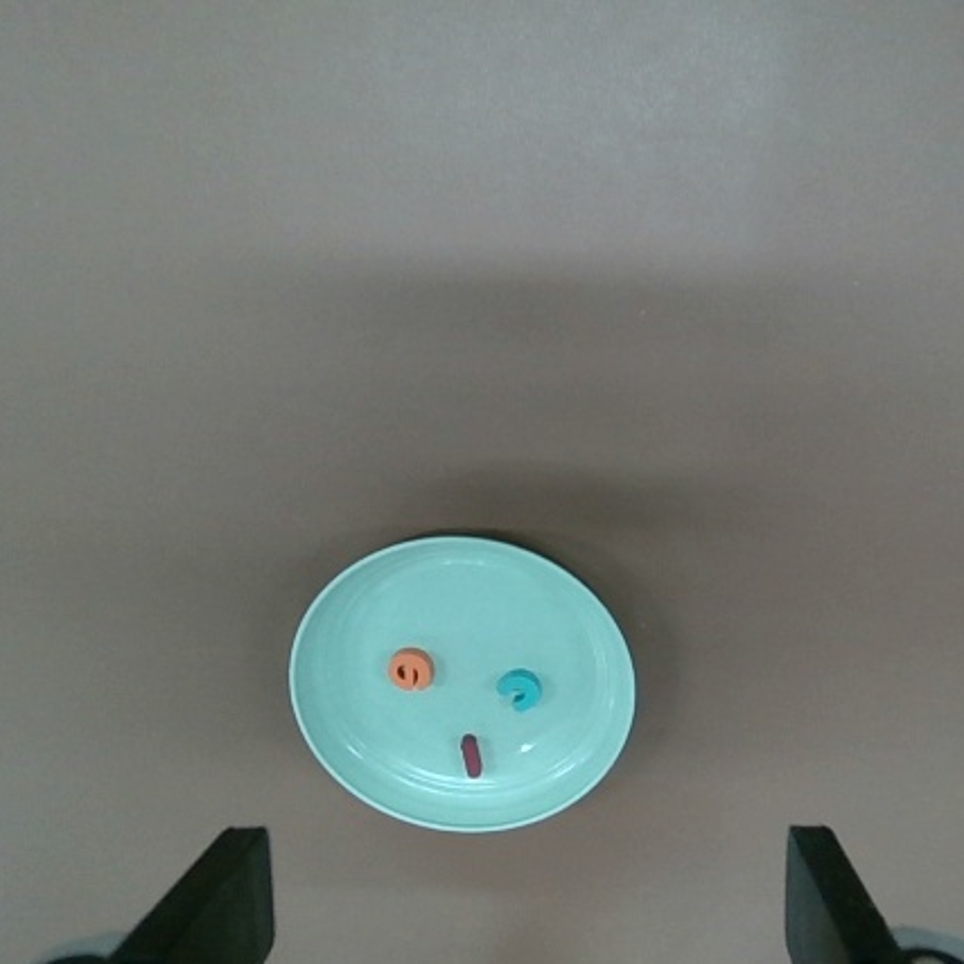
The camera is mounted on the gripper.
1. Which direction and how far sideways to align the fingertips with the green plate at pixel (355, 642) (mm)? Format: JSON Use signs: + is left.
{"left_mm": 125}
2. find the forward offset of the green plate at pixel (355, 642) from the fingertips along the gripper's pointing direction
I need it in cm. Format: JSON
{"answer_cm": 34.2}
